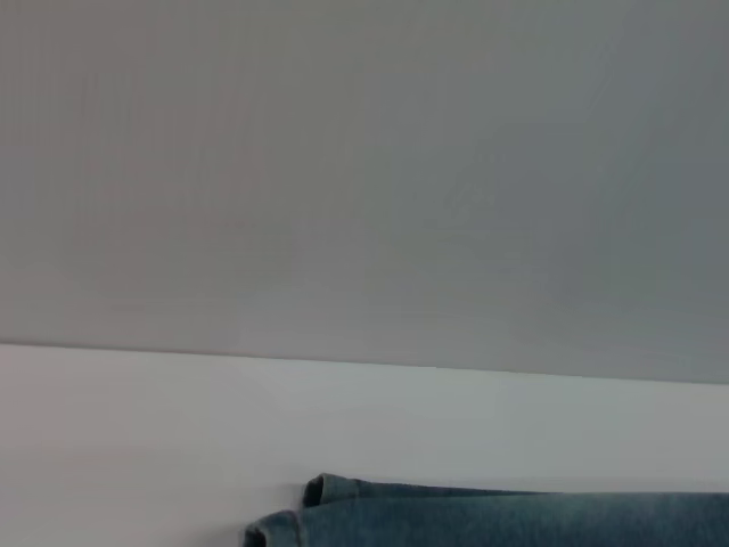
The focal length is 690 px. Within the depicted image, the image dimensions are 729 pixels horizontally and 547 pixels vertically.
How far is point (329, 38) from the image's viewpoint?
263 mm

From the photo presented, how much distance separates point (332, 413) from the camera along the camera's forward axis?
36.9 cm

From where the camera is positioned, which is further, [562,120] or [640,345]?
[640,345]

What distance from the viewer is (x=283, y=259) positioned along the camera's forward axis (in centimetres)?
33.9

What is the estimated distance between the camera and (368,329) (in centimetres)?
38.4

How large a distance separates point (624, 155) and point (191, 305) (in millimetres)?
221

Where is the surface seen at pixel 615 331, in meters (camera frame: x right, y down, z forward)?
(0.154, 0.033, 0.416)

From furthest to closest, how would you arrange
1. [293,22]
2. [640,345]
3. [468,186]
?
[640,345] > [468,186] > [293,22]

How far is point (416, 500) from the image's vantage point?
0.33 meters

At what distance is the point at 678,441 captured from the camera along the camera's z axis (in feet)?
1.39

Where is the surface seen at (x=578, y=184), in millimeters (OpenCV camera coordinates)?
(104, -44, 330)

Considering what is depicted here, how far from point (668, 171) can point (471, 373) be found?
161mm

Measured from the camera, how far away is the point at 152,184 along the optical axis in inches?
11.77

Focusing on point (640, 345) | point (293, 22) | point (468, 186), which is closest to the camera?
point (293, 22)

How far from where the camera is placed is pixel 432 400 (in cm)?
39.6

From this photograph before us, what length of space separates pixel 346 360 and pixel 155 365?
106 millimetres

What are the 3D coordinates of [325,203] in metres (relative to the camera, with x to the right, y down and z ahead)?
(-0.015, -0.034, 0.318)

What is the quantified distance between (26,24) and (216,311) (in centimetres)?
16.1

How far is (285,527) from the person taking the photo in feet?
1.00

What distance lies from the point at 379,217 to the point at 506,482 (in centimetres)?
15.6

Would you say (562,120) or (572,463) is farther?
(572,463)

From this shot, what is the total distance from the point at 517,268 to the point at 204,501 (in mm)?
193

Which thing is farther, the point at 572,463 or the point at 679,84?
the point at 572,463
